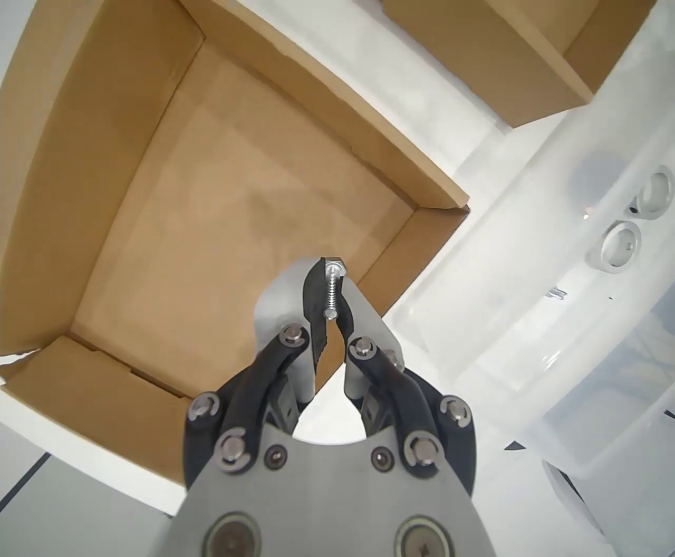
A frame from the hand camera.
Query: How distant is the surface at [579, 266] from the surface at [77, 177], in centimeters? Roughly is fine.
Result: 43
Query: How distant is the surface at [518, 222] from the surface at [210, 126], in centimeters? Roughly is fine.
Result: 27
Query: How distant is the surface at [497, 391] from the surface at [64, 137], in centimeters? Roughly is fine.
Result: 44
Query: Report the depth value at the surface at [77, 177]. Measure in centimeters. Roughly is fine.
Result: 16
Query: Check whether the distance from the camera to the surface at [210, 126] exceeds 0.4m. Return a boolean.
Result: false
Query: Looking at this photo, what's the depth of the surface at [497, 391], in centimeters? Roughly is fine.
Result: 28
